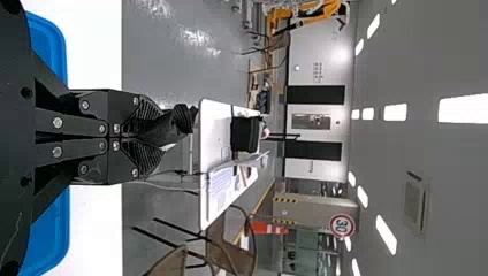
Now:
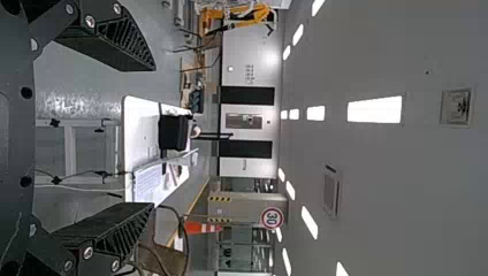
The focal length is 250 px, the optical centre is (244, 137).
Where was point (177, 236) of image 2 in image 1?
[243, 235]
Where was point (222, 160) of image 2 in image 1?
[288, 161]
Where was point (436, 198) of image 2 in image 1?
out of view
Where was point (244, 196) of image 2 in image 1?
[310, 199]
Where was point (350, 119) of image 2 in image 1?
[442, 119]
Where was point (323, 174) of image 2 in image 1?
[405, 181]
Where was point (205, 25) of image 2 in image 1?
[272, 26]
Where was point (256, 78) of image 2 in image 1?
[324, 76]
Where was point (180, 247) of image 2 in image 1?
[245, 246]
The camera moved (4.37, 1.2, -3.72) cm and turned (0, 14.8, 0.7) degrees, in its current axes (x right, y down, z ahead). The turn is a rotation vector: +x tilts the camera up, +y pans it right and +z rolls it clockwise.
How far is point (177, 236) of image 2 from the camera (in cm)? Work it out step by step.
Match in image 1: (243, 235)
Lens distortion: small
With the camera's turn undone = (243, 235) rotated by (0, -14.8, -0.7) degrees = (178, 239)
Parallax in y = 239 - 236 = 3 px, too small to triangulate
Depth by eye ≈ 472.9 cm
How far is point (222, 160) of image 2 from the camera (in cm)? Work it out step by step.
Match in image 1: (288, 161)
Lens distortion: small
With the camera's turn undone = (288, 161) rotated by (0, -14.8, -0.7) degrees = (223, 161)
Parallax in x = 223 - 222 = 1 px, too small to triangulate
Depth by eye ≈ 873.5 cm
